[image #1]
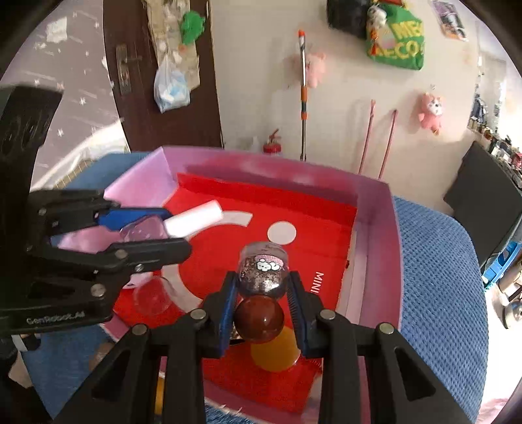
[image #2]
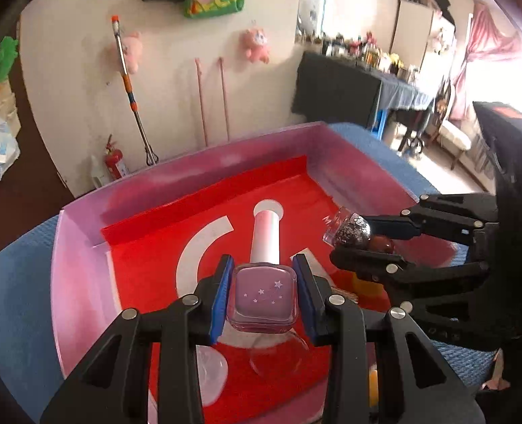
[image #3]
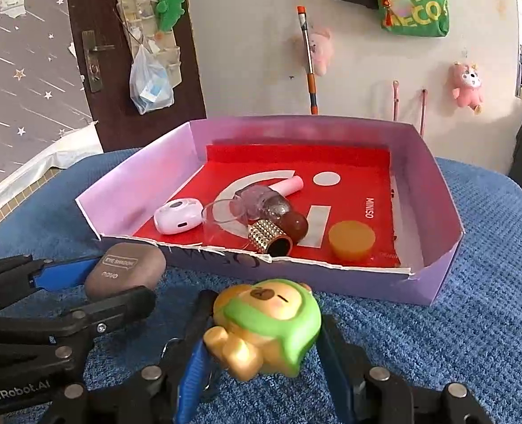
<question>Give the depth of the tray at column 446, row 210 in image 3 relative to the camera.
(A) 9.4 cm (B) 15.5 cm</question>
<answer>(B)</answer>
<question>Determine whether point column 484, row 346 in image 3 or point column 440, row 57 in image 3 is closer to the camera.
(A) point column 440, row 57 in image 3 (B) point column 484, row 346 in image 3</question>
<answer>(B)</answer>
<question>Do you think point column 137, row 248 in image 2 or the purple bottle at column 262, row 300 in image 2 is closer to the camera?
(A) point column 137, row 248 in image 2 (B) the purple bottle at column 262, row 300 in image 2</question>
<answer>(B)</answer>
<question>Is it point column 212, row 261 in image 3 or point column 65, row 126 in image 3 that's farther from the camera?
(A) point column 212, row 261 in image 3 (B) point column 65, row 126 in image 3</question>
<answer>(B)</answer>
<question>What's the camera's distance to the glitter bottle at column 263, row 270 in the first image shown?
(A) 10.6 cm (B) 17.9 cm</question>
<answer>(A)</answer>
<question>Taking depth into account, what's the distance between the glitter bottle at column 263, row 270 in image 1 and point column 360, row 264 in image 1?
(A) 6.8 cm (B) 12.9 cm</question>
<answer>(B)</answer>
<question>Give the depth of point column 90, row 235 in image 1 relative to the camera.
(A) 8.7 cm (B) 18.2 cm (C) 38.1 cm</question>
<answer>(B)</answer>
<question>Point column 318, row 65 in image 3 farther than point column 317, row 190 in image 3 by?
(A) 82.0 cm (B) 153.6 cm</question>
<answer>(A)</answer>
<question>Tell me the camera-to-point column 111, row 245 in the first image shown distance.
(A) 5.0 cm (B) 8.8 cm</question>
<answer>(B)</answer>
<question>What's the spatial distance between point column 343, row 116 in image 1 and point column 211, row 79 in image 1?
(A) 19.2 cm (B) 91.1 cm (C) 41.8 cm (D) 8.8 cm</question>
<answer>(B)</answer>
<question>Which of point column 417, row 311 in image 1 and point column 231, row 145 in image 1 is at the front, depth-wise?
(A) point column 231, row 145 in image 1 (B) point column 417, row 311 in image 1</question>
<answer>(B)</answer>
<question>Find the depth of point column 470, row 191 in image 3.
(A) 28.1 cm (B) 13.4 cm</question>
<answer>(A)</answer>
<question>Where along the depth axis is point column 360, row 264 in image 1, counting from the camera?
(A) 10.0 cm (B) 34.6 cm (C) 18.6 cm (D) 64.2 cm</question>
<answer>(C)</answer>
